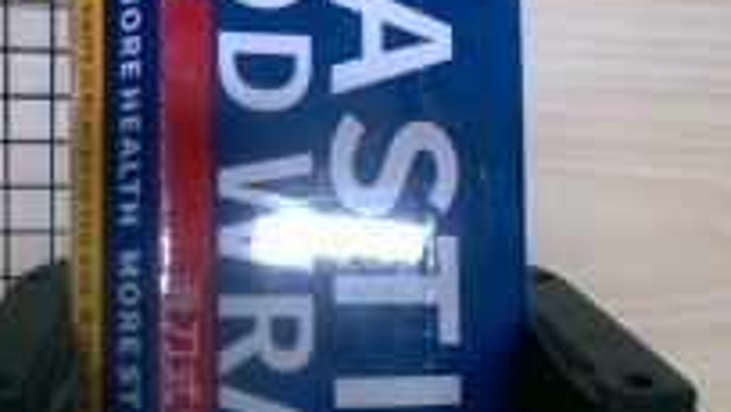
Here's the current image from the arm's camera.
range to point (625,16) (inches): 10
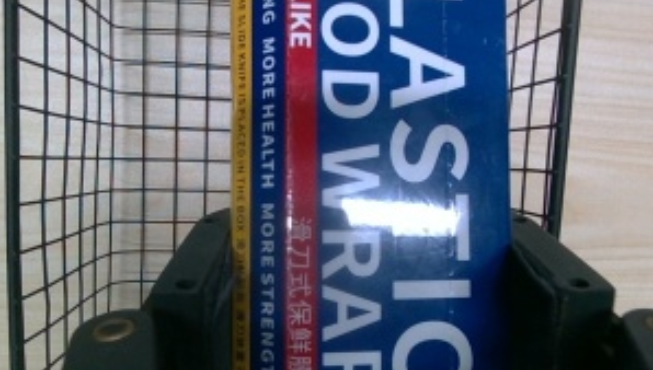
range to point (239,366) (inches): 3
